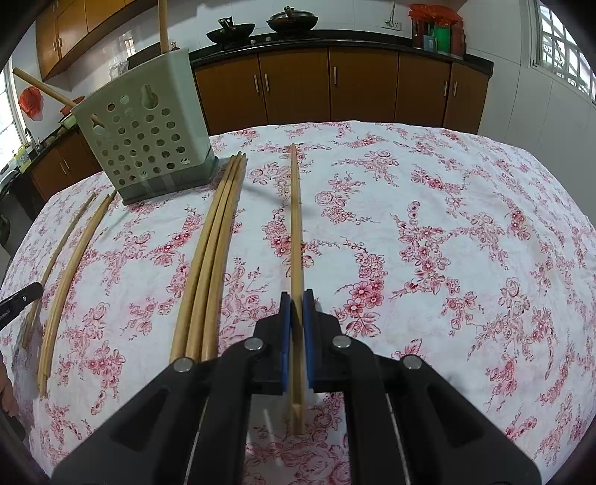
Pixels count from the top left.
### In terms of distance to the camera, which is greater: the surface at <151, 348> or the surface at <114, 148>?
the surface at <114, 148>

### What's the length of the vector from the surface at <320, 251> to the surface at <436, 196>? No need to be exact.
5 in

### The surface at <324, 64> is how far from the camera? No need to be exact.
39 in

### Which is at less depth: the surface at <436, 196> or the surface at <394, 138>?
the surface at <436, 196>

